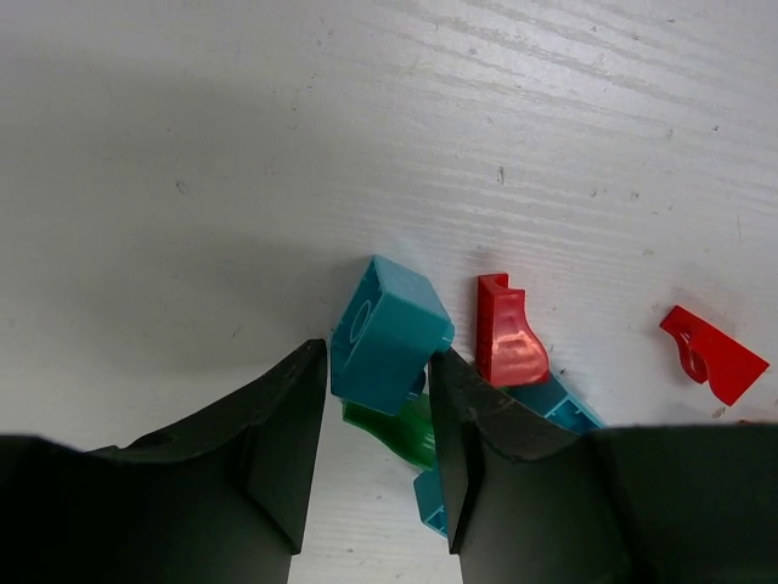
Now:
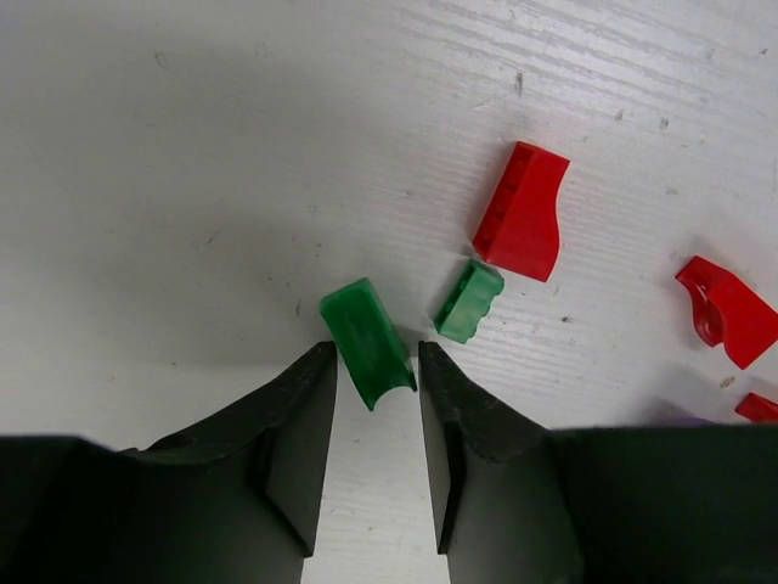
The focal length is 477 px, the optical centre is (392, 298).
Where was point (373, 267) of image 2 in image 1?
hidden
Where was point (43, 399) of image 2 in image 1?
hidden
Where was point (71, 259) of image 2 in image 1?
[110, 362]
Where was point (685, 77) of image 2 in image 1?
[648, 155]
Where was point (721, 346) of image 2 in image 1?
[708, 384]
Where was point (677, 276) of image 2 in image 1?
[661, 325]
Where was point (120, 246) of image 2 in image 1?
[154, 347]
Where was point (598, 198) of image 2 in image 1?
[582, 265]
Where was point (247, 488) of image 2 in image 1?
on the gripper
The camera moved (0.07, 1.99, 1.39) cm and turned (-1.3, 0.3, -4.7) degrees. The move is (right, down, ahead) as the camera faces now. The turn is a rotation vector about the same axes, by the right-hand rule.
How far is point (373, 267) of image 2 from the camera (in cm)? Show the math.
Same point in image 1: hidden, so can't triangulate
Depth ~ 14.0 cm
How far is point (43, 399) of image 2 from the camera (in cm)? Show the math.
Same point in image 1: hidden, so can't triangulate
Depth ~ 14.8 cm
